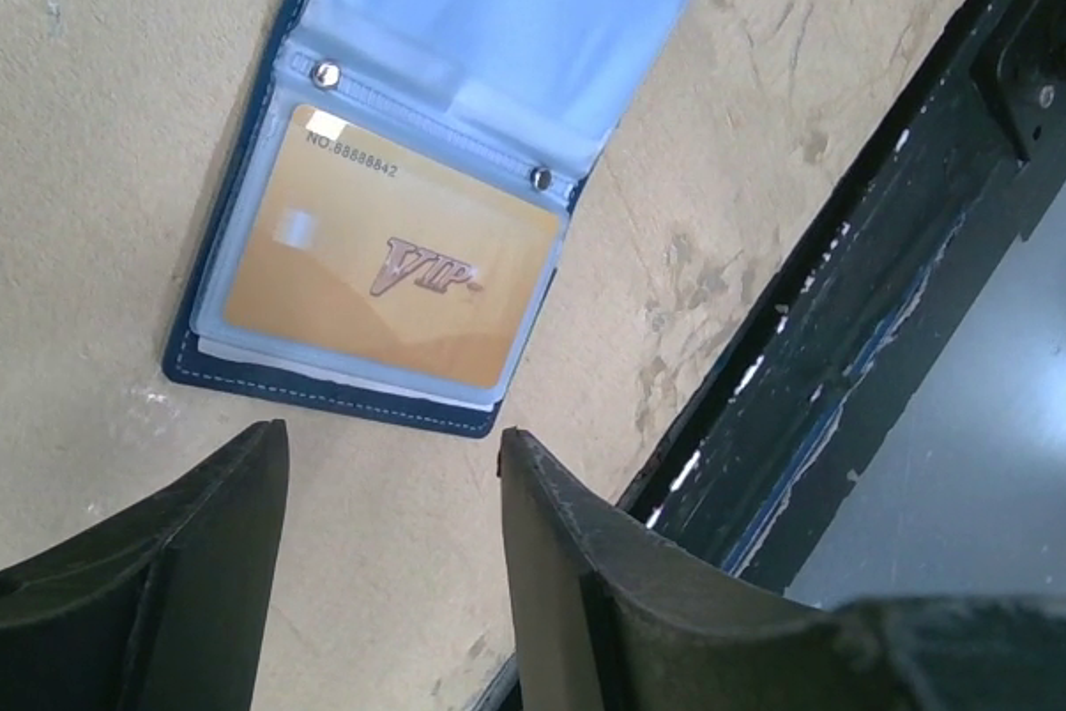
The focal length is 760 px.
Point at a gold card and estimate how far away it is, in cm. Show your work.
Position in the image: (396, 253)
Endpoints: (360, 355), (429, 160)
Size in pixels = √((429 - 360)² + (355 - 160)²) = 207 px
True size ≈ 5.3 cm
Depth = focal length × true size / size in pixels = 760 × 5.3 / 207 = 19.5 cm
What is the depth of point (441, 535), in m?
0.245
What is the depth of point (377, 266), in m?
0.193
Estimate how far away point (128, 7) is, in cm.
15.8
